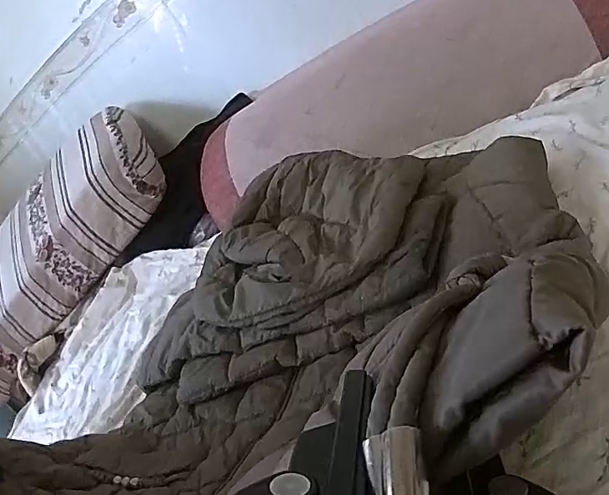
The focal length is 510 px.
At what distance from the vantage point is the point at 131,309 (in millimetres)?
945

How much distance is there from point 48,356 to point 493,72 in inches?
40.02

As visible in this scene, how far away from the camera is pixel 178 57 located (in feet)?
3.601

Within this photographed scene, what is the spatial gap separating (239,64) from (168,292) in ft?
1.706

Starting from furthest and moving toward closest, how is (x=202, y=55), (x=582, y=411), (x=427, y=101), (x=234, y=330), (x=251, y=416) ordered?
(x=202, y=55), (x=427, y=101), (x=234, y=330), (x=251, y=416), (x=582, y=411)

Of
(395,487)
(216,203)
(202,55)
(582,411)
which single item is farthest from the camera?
(202,55)

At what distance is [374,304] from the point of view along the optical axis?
434 mm

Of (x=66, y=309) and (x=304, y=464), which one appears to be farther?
(x=66, y=309)

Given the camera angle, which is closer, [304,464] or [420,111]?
[304,464]

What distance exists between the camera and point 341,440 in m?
0.092

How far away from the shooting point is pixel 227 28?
104.6 centimetres

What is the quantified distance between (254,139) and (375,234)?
0.480 metres

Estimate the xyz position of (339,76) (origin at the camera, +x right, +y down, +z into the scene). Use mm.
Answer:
(53, -282, 816)

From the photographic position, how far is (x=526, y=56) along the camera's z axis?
2.220ft

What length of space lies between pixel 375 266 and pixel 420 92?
398 millimetres

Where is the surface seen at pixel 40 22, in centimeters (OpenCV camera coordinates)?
(-70.1, -56.7, 110.7)

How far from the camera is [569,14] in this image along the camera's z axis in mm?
641

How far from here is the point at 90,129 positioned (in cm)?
104.9

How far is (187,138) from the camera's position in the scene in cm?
112.8

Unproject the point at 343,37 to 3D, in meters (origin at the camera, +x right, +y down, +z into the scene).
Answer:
(0.070, -0.440, 1.012)

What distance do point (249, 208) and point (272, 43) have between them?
22.58 inches

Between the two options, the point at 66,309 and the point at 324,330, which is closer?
the point at 324,330

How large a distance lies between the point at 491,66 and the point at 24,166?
4.152 feet
